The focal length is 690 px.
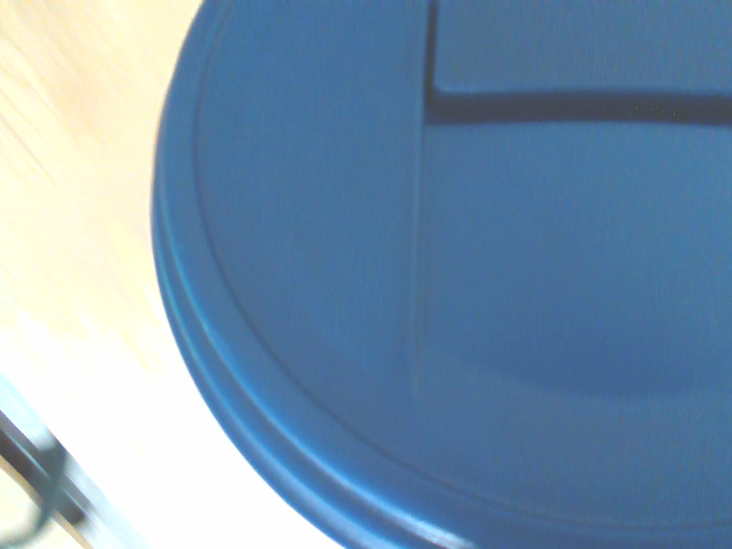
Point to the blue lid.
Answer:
(458, 285)

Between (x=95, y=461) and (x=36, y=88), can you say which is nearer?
(x=36, y=88)

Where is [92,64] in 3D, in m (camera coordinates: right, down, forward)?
(-0.127, -0.094, 0.323)

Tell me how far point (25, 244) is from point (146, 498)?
0.721 feet

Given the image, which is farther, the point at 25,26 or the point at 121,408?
the point at 121,408

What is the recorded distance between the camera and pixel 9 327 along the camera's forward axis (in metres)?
0.394

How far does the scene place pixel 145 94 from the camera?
33.6 centimetres

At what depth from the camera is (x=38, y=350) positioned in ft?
1.334

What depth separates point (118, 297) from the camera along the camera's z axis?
400 millimetres

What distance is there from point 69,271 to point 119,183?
2.45 inches

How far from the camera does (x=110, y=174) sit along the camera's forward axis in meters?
0.356

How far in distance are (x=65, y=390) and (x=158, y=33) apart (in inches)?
9.03

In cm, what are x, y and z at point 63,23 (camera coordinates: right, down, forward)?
(-13.5, -10.9, 31.1)

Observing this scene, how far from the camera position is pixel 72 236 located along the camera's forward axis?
37.1cm

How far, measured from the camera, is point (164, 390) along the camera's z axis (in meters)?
0.444

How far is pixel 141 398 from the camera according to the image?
44.4cm

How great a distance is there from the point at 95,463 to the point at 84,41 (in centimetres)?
28.3
